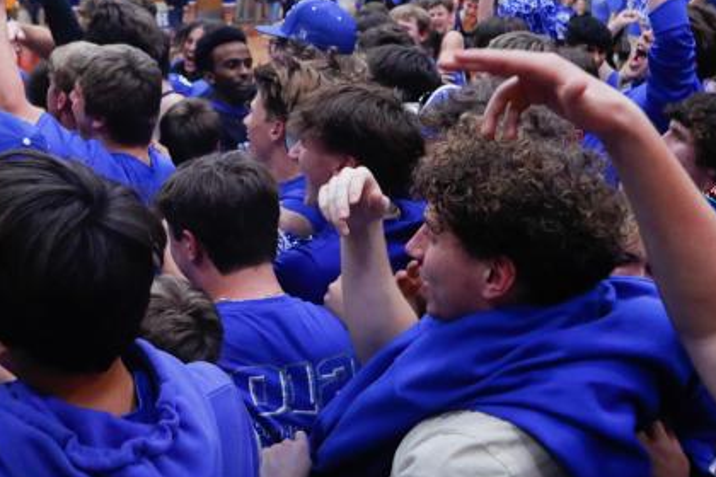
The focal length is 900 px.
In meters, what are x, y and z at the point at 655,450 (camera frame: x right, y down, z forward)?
(0.46, 0.33, 1.53)

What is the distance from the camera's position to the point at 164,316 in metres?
1.74

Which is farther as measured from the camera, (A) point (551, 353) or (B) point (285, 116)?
(B) point (285, 116)

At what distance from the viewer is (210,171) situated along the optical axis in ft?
6.89

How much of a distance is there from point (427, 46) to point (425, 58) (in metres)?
2.88

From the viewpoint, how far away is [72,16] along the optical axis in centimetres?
418

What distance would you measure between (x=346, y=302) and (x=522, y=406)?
25.3 inches

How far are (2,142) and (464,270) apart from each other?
1.83 meters

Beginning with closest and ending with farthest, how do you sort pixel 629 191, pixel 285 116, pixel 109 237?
pixel 109 237 < pixel 629 191 < pixel 285 116

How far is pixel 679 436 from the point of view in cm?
171

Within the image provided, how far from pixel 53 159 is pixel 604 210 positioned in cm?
91

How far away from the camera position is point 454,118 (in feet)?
10.7

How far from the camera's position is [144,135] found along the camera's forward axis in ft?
9.97

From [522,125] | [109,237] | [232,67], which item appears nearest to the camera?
[109,237]

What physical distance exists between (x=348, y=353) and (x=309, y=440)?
0.36 metres

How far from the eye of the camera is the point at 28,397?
44.2 inches

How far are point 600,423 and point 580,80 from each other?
51 centimetres

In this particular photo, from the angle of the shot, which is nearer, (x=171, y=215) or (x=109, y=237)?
(x=109, y=237)

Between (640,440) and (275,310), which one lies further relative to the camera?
(275,310)

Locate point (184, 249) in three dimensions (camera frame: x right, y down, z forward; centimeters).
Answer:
(-42, 3, 213)

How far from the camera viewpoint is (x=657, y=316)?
5.27 feet

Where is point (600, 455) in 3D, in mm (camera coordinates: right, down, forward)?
(350, 322, 1428)

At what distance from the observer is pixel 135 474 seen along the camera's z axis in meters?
1.11
